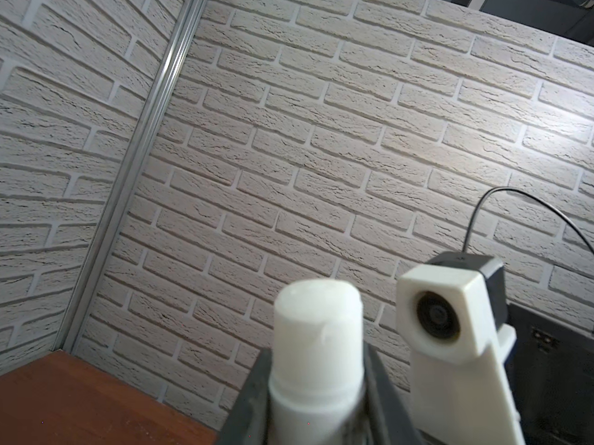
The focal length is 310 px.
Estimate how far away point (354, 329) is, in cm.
7.5
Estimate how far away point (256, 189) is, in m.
0.681
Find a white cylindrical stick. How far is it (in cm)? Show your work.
Location: (315, 384)
Edges: (272, 363), (363, 364)
Span in the image = sqrt((363 - 272)^2 + (364 - 363)^2) = 91 px
True span ≈ 2.2 cm
Depth = focal length * true span / span in the image = 310 * 2.2 / 91 = 7.5 cm
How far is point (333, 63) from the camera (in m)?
0.678
